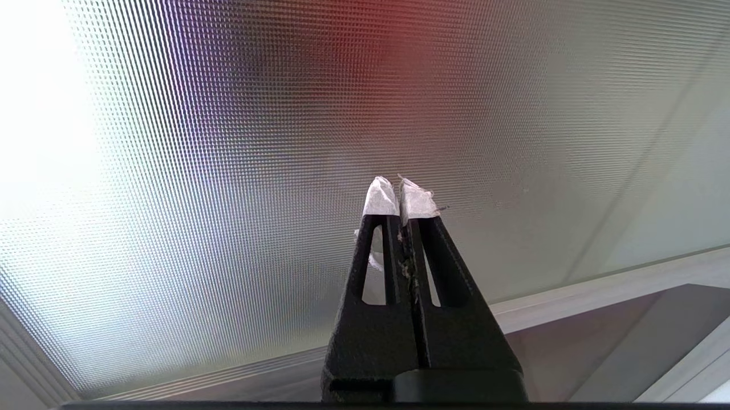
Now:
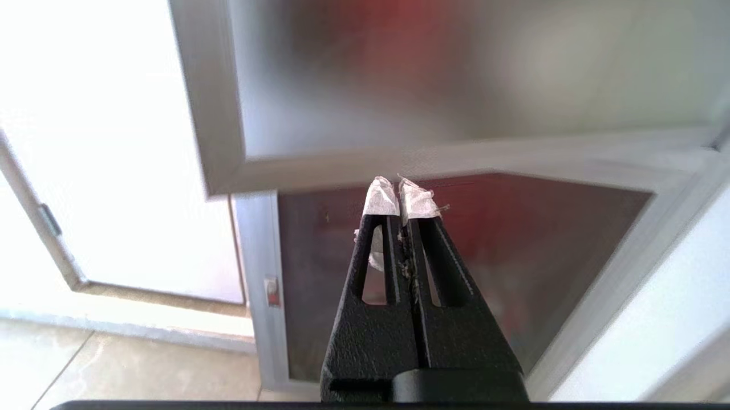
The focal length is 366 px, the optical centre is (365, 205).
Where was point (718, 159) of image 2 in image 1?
out of view
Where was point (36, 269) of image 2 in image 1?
out of view
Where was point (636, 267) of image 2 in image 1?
[723, 373]
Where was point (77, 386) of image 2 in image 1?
out of view
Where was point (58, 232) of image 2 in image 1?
out of view
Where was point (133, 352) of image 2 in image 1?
out of view
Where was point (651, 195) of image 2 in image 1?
out of view
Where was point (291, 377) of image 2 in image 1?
out of view
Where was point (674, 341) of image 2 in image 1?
out of view
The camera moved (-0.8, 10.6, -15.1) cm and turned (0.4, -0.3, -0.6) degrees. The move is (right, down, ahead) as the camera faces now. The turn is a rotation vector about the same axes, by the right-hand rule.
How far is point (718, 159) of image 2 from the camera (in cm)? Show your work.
Match in image 1: out of view, so can't triangulate
Depth: about 44.5 cm
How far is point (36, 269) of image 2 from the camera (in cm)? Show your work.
Match in image 1: out of view, so can't triangulate
Depth: about 108.1 cm
